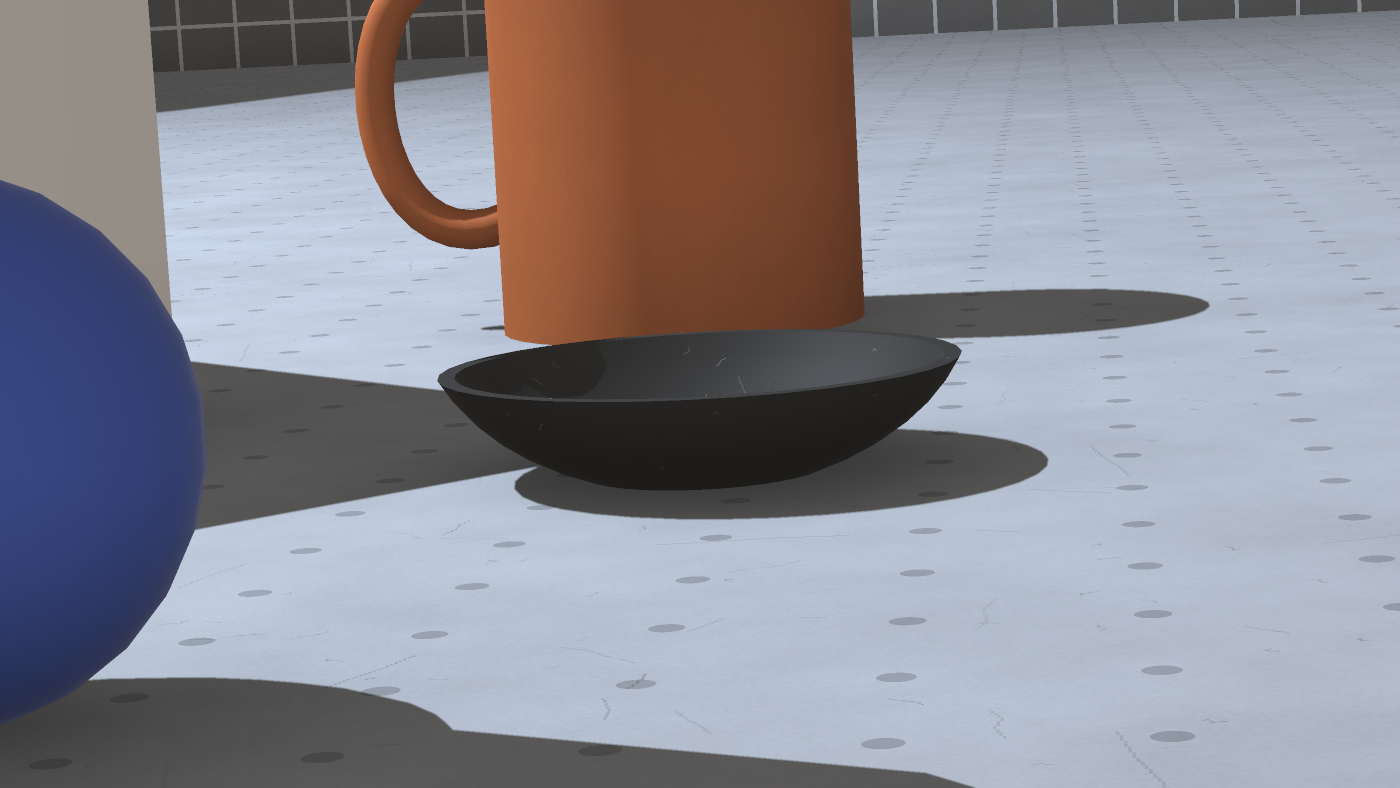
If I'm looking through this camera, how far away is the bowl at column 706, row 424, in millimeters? 520 millimetres
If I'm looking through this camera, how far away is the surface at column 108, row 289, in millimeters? 378 millimetres
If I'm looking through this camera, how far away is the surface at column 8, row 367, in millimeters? 363 millimetres
